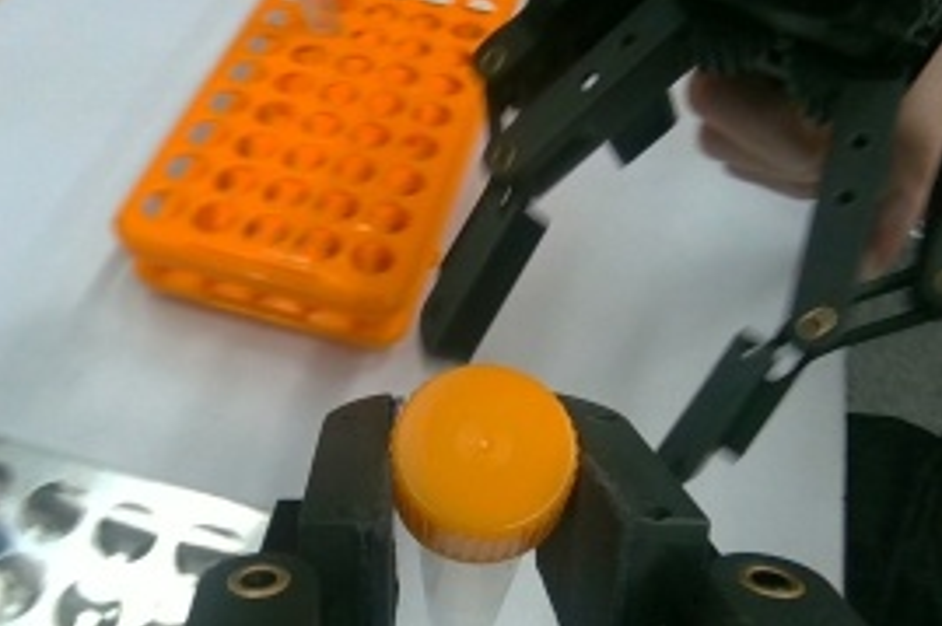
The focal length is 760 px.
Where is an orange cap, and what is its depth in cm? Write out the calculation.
Position in the image: (485, 452)
Edge pixels: (485, 365), (485, 561)
Apparent size = 561 - 365 = 196 px
Actual size ≈ 2.4 cm
Depth = focal length * actual size / apparent size = 760 * 2.4 / 196 = 9.3 cm
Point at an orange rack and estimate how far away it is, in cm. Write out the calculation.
Position in the image: (281, 215)
Edge pixels: (194, 100), (460, 176)
Apparent size = sqrt((460 - 194)^2 + (176 - 100)^2) = 277 px
Actual size ≈ 12.4 cm
Depth = focal length * actual size / apparent size = 760 * 12.4 / 277 = 34.0 cm
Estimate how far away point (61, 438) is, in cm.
30.8
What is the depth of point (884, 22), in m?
0.132
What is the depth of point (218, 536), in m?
0.214
